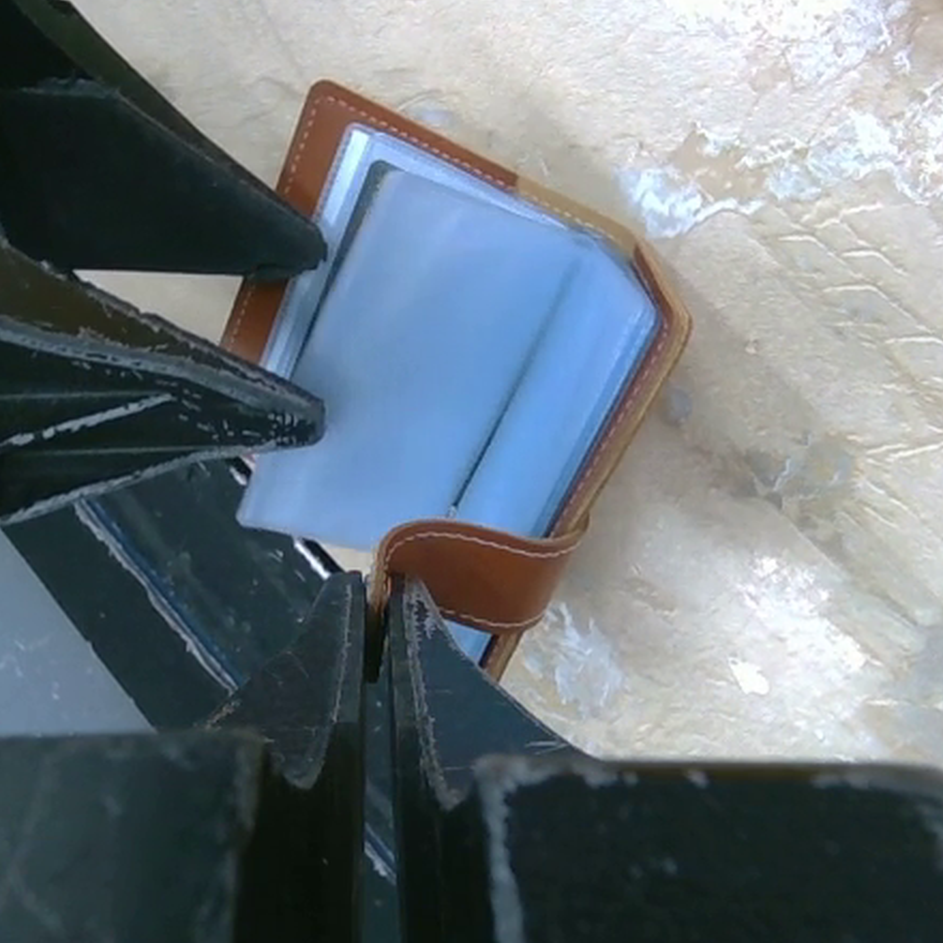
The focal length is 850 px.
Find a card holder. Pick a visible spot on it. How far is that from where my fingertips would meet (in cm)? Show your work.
Where the fingertips would meet: at (379, 594), depth ≈ 14.9 cm
Card holder: at (491, 575), depth ≈ 15.3 cm
Forward = object depth − fingertip depth = 15.3 − 14.9 = 0.4 cm
Right of the fingertips ≈ 2.0 cm
Down from the fingertips ≈ -0.3 cm
Straight-line distance = √(forward² + right² + down²) = √(0.4² + 2.0² + (-0.3)²) = 2.1 cm
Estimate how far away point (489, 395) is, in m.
0.198
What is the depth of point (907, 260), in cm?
17.0
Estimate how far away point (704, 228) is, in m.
0.189
